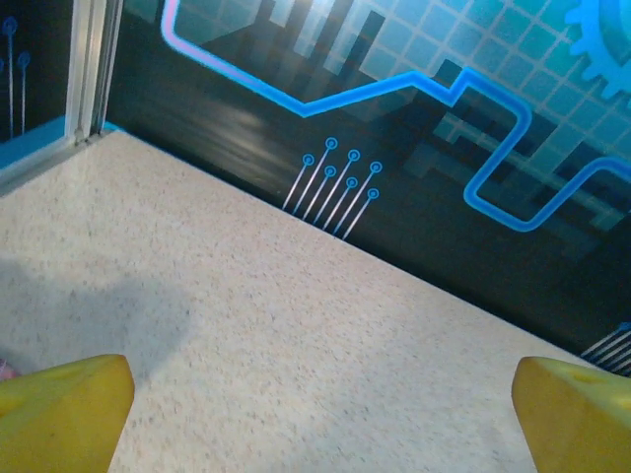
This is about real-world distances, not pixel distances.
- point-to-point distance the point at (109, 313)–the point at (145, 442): 12.2 cm
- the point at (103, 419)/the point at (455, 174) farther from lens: The point at (455, 174)
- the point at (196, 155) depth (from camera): 59.3 cm
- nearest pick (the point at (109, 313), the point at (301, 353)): The point at (109, 313)
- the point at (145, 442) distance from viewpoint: 29.0 cm
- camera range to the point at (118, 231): 42.7 cm
